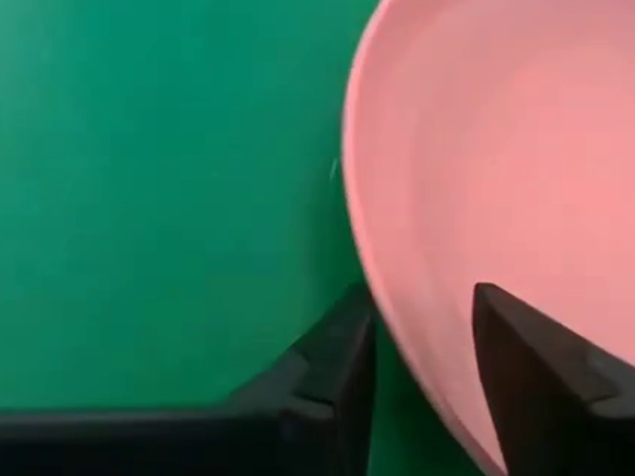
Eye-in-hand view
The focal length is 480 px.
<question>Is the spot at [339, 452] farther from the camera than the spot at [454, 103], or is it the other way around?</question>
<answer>spot at [454, 103]</answer>
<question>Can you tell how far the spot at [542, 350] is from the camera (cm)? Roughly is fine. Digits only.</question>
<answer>7</answer>
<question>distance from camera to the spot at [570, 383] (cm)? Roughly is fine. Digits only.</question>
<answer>6</answer>
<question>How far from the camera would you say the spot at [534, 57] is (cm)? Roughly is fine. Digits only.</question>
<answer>14</answer>
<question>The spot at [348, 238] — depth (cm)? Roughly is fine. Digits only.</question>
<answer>13</answer>
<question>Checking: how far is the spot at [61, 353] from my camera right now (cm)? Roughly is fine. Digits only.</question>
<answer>11</answer>
